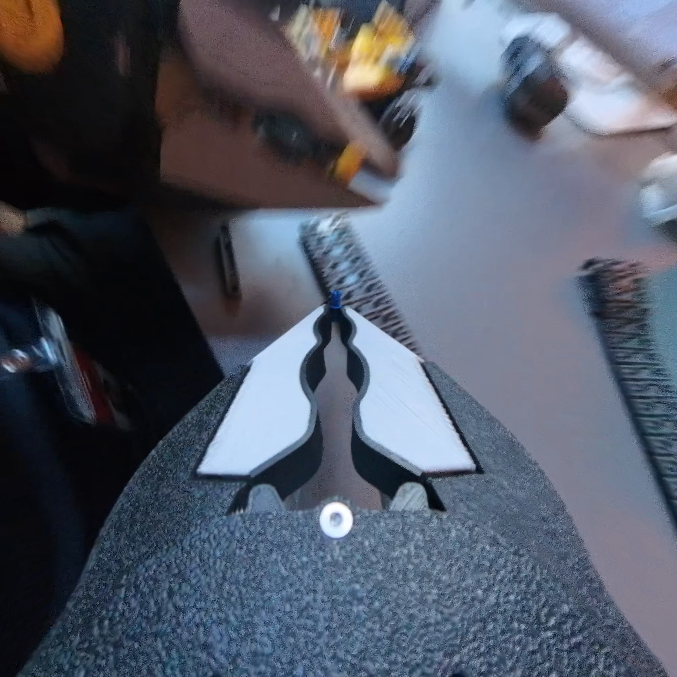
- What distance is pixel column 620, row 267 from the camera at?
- 0.220 meters
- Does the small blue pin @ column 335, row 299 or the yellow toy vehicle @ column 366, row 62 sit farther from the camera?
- the yellow toy vehicle
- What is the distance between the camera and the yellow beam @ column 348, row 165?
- 0.126 meters
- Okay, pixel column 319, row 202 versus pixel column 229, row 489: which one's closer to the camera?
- pixel column 229, row 489
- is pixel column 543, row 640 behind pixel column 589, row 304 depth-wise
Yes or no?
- no
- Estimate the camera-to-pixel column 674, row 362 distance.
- 0.218 meters
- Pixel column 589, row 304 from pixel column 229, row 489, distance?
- 0.286 meters
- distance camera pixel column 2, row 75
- 0.098 meters
